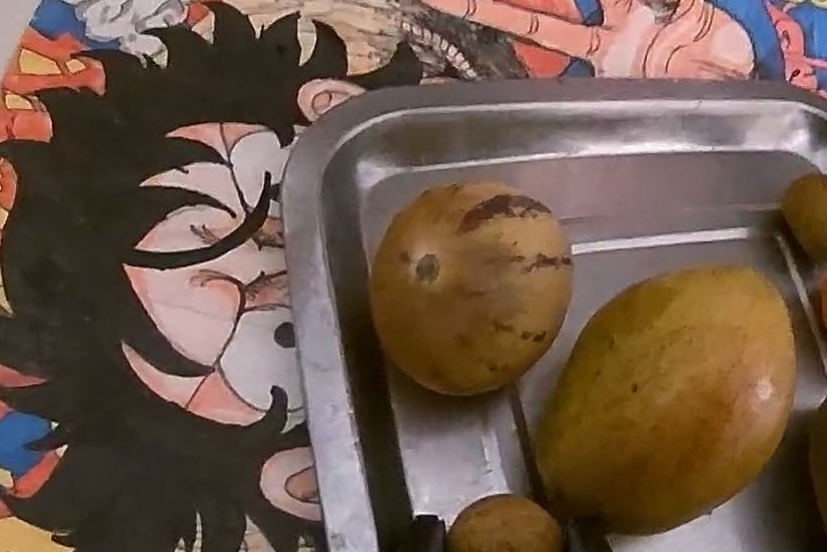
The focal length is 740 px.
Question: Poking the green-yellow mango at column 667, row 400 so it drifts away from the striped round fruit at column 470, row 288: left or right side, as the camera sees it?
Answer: left

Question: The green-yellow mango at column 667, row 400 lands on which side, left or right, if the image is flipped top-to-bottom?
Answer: right

